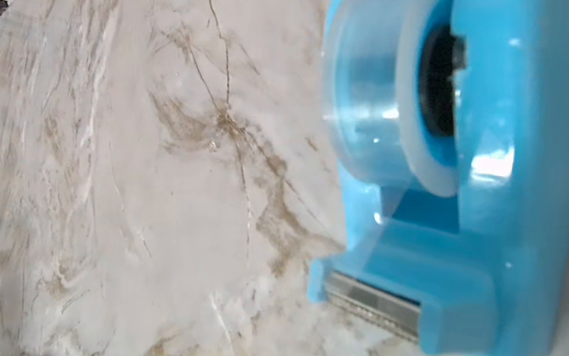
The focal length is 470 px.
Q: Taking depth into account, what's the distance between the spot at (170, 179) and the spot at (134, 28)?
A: 5 inches
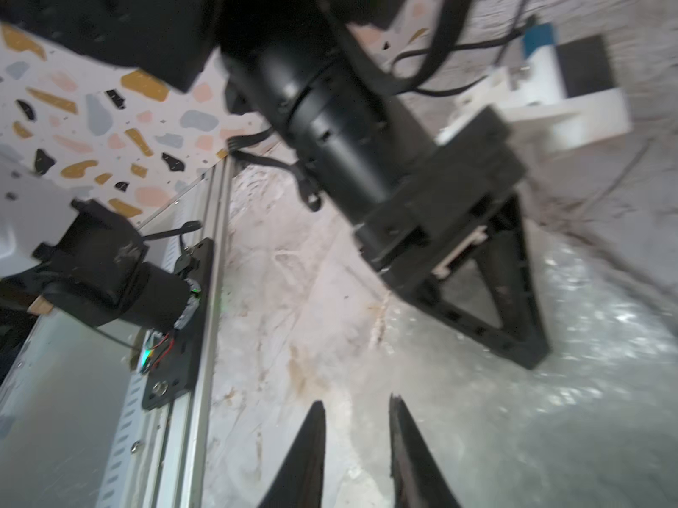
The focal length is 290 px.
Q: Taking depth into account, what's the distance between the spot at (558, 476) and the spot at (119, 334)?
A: 20 inches
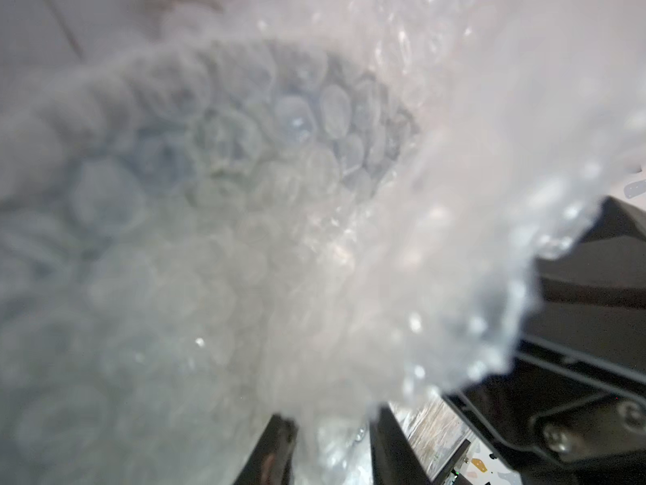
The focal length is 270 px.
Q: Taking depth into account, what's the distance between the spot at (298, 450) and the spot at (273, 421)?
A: 1 inch
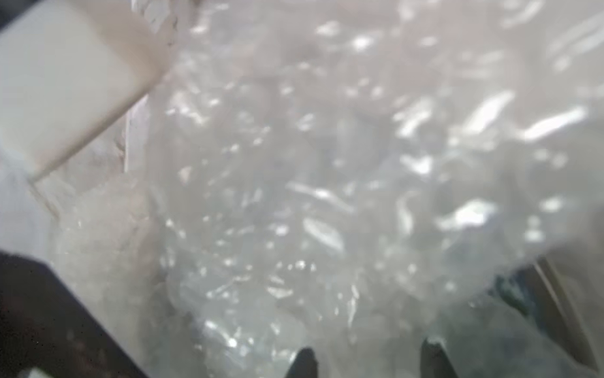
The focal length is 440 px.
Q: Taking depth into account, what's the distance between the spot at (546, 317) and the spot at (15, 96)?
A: 4 inches
